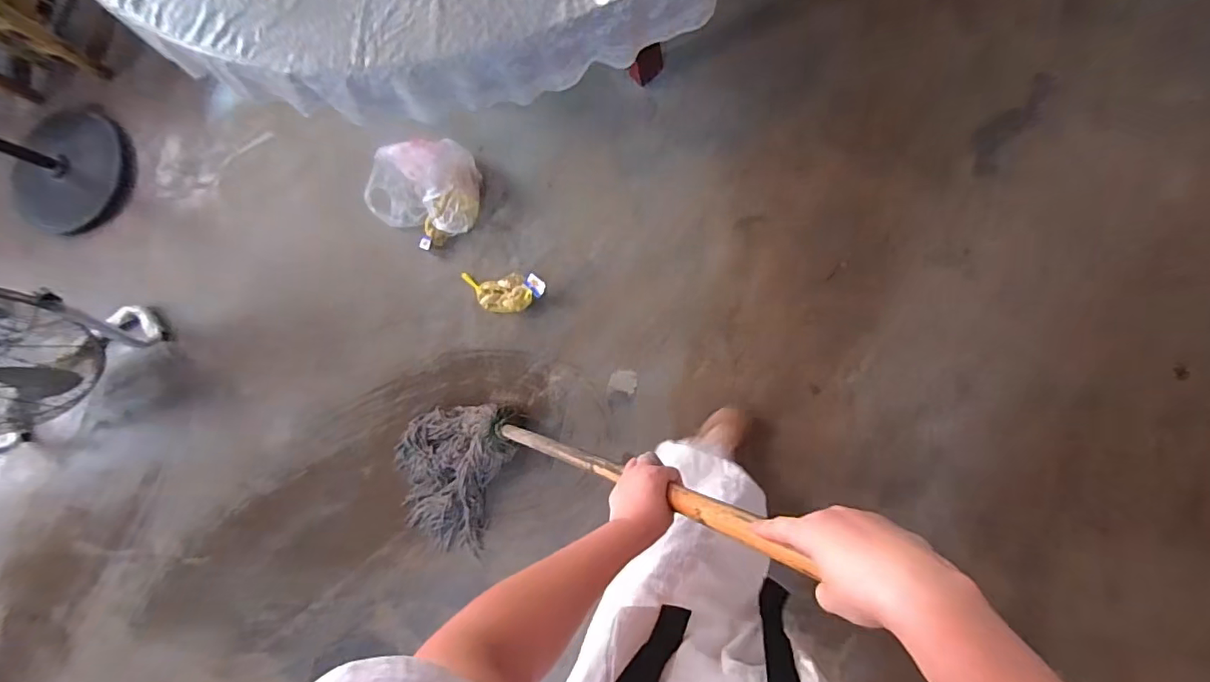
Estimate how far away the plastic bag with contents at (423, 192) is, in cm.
141.9
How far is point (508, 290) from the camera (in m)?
1.390
